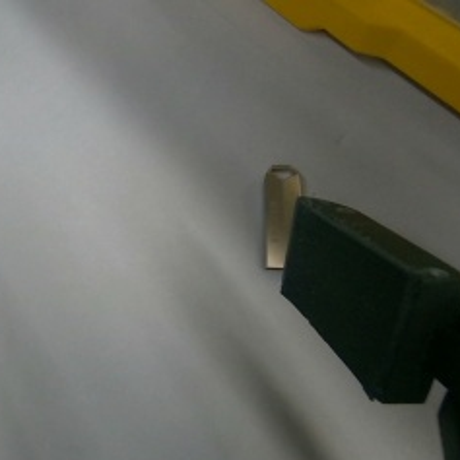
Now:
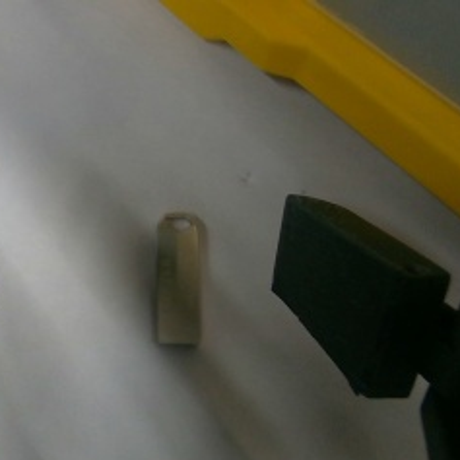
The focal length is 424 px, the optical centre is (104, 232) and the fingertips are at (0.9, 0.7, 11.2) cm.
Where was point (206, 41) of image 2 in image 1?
[304, 32]
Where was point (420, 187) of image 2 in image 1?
out of view
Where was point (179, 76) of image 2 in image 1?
[280, 60]
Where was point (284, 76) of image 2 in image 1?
[375, 56]
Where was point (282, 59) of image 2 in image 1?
[376, 39]
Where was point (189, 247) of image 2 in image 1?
[292, 192]
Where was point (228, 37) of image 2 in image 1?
[326, 25]
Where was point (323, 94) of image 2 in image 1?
[411, 69]
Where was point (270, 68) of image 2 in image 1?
[364, 49]
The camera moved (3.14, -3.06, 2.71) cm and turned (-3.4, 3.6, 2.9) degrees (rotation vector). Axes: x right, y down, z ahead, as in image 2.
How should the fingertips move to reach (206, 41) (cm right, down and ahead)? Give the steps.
Match in image 1: (304, 32)
Lens distortion: small
With the camera's turn undone = (304, 32) rotated by (3.4, -3.6, -2.9) degrees = (267, -3)
Disparity in x = 267 - 206 = 61 px
Pixels from centre = 267 - 104 = 163 px
Depth = (focal length × move right - pixels from centre × move ahead) / disparity = (424 × 3.14 - 163 × 2.71) / 61 = (1331.36 - 441.73) / 61 = 889.63 / 61 = 14.6 cm
Right of the camera = (x - centre x) × depth / focal length = (206 - 104) × 14.6 / 424 = 3.5 cm
Down from the camera = (y - centre y) × depth / focal length = (41 - 232) × 14.6 / 424 = -6.6 cm
Offset = (right, down, depth) - fingertips = (3.5, -6.6, 14.6) - (0.9, 0.7, 11.2) = (2.6, -7.3, 3.4) cm
Is that point where the fingertips would close? no
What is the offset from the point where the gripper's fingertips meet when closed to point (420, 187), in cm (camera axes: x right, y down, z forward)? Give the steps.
Match in image 1: out of view, so can't triangulate
Estimated depth ≈ 12.3 cm
Right of the camera = (x - centre x) × depth / focal length = (420 - 104) × 12.3 / 424 = 9.2 cm
Down from the camera = (y - centre y) × depth / focal length = (187 - 232) × 12.3 / 424 = -1.3 cm
Offset = (right, down, depth) - fingertips = (9.2, -1.3, 12.3) - (0.9, 0.7, 11.2) = (8.3, -2.0, 1.1) cm
Is that point where the fingertips would close? no
